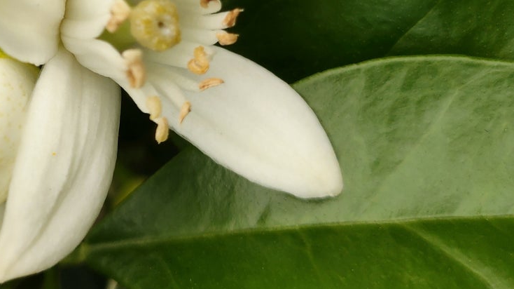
The camera is separated from the white citrus flower near (138, 23) by nine centimetres.
Measured from the camera, the white petal near (59, 169) is eight centimetres away.
